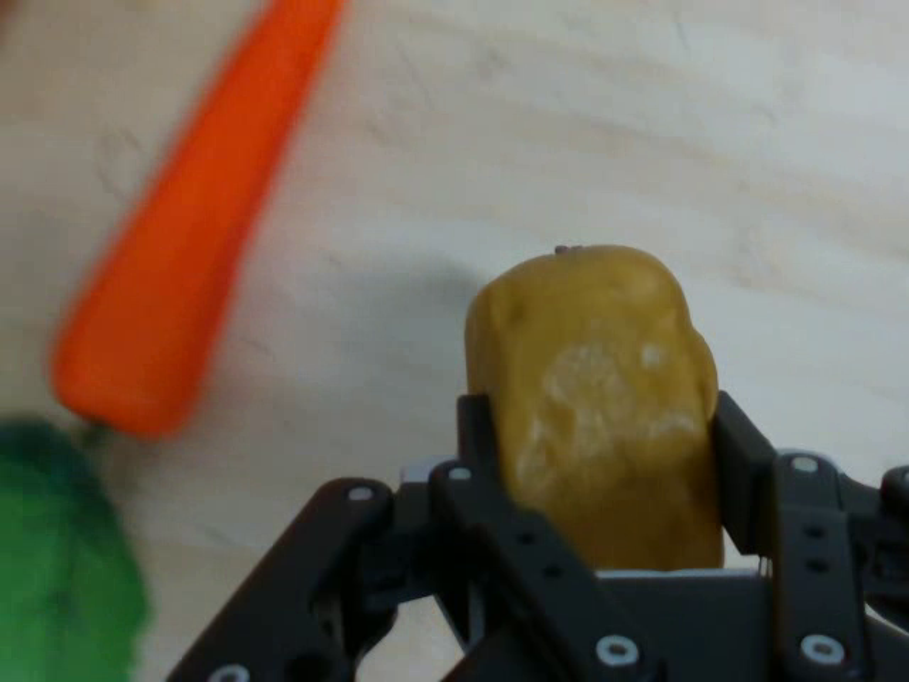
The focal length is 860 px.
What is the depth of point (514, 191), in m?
0.302
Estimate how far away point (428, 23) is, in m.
0.310
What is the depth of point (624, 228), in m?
0.304
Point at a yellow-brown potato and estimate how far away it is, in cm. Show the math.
Location: (597, 391)
Edges: (493, 412), (716, 405)
Apparent size = sqrt((716 - 493)**2 + (412 - 405)**2) = 223 px
Real size ~ 4.6 cm
Distance = focal length * real size / apparent size = 860 * 4.6 / 223 = 17.7 cm
